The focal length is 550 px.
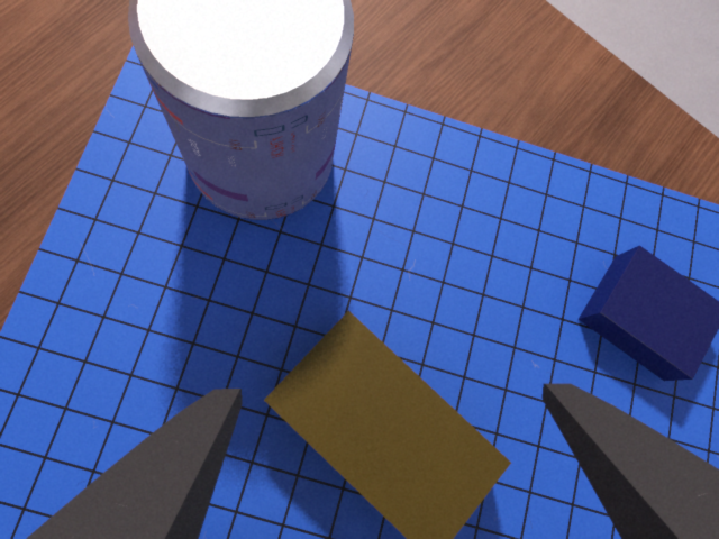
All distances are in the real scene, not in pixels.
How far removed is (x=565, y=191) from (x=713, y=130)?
39.13 inches

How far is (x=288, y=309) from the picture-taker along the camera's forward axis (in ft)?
0.882

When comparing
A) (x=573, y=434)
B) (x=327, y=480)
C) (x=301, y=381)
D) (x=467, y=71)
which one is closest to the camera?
(x=573, y=434)

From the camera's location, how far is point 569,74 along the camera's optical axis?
0.321 m

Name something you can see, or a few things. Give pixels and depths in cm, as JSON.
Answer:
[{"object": "block", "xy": [388, 432], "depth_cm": 23.0}, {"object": "can", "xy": [248, 93], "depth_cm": 17.3}]

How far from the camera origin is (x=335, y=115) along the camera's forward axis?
0.214m

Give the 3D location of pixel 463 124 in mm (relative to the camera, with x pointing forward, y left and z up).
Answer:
(304, -57, 80)

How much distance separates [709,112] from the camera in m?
1.085

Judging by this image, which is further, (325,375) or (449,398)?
(449,398)

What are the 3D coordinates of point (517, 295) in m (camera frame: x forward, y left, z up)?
(0.284, -0.081, -0.014)

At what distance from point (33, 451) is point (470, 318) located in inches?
8.25

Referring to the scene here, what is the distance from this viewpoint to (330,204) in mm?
284

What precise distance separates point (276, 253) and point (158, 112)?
97 millimetres

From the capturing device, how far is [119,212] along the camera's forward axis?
0.270 metres

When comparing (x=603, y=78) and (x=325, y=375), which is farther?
(x=603, y=78)

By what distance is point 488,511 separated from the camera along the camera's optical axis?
25.7cm

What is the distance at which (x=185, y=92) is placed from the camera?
0.173 meters

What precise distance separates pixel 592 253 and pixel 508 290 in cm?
5.3
